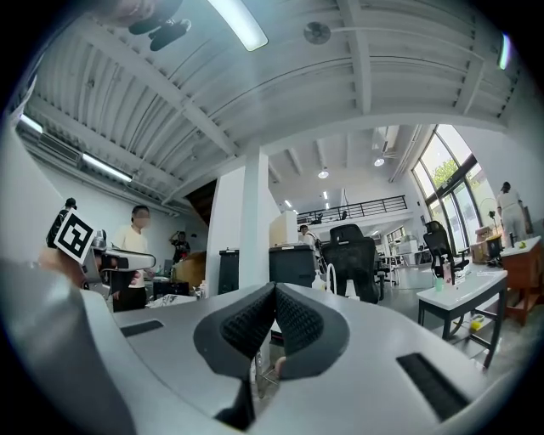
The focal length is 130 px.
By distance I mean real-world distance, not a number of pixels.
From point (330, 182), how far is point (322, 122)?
19.807 ft

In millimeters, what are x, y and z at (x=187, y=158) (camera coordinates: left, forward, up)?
(1638, 2021, 1140)

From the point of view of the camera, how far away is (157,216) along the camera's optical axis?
3.348 metres

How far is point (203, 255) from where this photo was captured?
1.851m

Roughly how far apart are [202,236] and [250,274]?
13.627 ft

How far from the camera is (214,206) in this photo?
2038mm

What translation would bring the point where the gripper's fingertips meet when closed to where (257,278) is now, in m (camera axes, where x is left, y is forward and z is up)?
(0.152, 1.006, -0.493)

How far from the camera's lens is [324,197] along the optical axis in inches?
273.05

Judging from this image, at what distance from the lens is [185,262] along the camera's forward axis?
1.723 meters

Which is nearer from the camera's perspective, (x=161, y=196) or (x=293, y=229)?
(x=293, y=229)

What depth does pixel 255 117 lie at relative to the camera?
147.4cm

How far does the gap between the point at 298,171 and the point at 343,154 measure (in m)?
2.584

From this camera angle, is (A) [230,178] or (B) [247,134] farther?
(A) [230,178]

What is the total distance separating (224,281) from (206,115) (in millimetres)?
2270

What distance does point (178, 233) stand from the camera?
12.151ft

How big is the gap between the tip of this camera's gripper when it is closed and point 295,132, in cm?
185.3

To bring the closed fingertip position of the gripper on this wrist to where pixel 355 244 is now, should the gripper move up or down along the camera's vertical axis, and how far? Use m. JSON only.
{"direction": "down", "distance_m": 0.182}

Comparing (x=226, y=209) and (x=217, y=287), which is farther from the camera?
(x=226, y=209)

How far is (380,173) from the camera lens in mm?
5817

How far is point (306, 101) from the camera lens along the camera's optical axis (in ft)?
4.133

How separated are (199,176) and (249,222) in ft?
5.549

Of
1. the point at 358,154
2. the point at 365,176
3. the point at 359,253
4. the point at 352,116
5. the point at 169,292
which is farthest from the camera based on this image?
the point at 365,176

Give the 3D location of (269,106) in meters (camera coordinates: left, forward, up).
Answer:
(0.058, 1.334, 1.436)

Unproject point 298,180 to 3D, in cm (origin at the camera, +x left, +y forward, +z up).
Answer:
(-144.3, 736.7, 227.2)

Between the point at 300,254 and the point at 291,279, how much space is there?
0.284m

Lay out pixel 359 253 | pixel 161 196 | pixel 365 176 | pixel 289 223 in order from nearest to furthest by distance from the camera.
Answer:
1. pixel 359 253
2. pixel 289 223
3. pixel 161 196
4. pixel 365 176

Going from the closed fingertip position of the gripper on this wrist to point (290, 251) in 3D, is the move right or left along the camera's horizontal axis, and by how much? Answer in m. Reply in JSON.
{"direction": "right", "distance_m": 0.180}
